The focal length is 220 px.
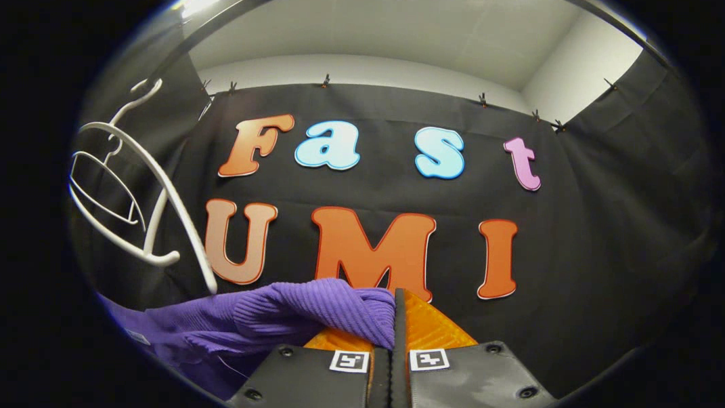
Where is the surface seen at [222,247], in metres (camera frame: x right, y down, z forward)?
(-0.542, 0.189, 0.696)

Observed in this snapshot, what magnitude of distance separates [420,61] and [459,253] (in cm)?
220.9

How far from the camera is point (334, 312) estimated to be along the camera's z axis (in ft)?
0.31

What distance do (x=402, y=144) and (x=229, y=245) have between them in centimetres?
78.4

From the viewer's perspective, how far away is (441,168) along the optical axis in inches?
28.23

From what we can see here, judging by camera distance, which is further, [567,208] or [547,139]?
[547,139]

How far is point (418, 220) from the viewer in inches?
25.46

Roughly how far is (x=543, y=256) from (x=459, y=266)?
362 millimetres

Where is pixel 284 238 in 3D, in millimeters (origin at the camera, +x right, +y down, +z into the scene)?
(-257, 128, 676)

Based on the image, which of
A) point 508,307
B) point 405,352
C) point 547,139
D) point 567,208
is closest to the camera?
point 405,352

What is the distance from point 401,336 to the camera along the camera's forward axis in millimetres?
80

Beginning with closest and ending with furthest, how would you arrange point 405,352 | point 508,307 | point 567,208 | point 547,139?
point 405,352
point 508,307
point 567,208
point 547,139

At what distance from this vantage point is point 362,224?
0.66 meters

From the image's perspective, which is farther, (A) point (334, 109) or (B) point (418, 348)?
(A) point (334, 109)

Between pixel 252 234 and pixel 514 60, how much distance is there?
9.205ft

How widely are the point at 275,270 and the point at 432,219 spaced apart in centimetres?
53.6

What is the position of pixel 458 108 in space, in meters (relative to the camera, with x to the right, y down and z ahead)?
(0.442, -0.513, 0.858)

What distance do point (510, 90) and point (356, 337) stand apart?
108.61 inches

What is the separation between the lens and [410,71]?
1.65 m

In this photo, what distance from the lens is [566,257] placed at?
55.2cm

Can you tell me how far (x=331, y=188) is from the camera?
2.394ft

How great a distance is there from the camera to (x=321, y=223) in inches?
26.56

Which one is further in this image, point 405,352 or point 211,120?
point 211,120
